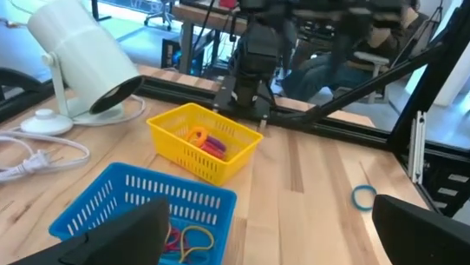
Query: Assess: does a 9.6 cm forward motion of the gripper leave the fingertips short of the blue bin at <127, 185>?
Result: yes
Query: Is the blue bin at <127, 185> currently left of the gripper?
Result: yes
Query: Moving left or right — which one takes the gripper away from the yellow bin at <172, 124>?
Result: right
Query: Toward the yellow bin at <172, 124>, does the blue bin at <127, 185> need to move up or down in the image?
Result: up
